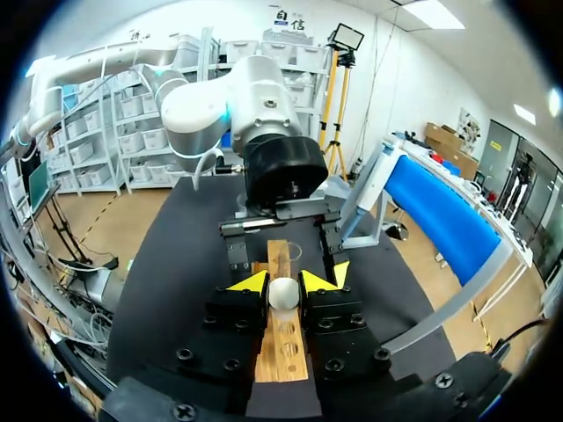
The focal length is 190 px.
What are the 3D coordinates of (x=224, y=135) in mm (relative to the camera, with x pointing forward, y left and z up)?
(1597, 571, 655)

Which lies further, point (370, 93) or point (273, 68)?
point (370, 93)

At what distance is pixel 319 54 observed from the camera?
1290 mm

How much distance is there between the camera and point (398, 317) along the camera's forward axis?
278 mm

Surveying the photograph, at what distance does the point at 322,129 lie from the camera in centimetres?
164.0

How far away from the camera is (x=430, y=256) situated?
140.4 cm

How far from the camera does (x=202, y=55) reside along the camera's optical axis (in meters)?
1.152

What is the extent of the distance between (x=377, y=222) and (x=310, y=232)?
17.9cm

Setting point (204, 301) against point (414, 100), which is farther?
point (414, 100)

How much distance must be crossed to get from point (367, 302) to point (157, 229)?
0.551 meters

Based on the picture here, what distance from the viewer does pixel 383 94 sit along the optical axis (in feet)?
6.643

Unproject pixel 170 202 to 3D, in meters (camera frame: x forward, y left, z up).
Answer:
(0.535, 0.384, 0.009)

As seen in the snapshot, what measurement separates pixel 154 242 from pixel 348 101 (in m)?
2.501

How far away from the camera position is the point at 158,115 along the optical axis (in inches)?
55.04

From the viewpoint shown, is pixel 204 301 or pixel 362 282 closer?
pixel 204 301

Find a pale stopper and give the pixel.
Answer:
(283, 294)

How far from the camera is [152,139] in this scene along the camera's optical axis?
1532 millimetres

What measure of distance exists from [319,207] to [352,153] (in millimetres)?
2581
